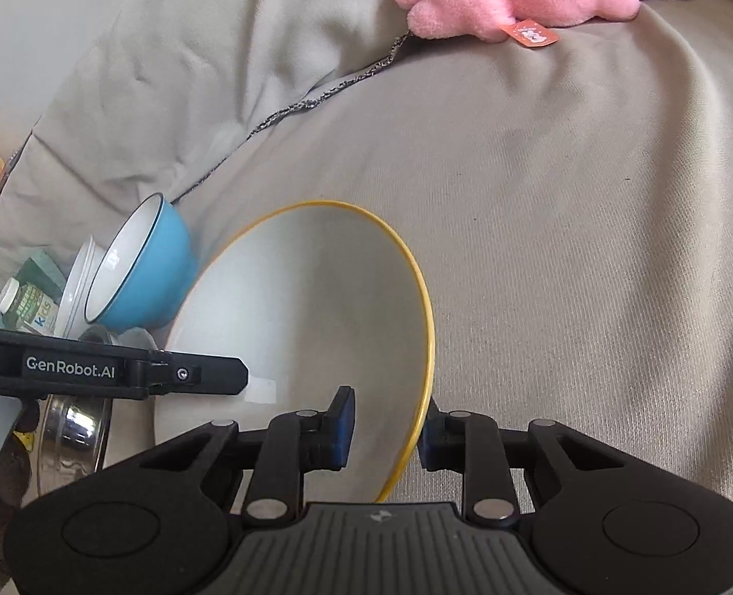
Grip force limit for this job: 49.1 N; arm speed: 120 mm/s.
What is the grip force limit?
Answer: 49.1 N
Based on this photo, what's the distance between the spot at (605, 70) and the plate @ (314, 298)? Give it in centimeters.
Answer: 26.7
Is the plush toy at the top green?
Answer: No, the plush toy at the top is pink.
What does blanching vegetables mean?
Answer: Briefly boiling, then chilling them
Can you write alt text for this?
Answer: A black gripper holds a white dish upright over beige cloth, with other tableware to the left.
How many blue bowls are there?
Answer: Just one
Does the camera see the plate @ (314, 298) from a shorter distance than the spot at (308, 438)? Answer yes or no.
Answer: No.
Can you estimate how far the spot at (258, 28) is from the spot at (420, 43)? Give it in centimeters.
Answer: 18.8
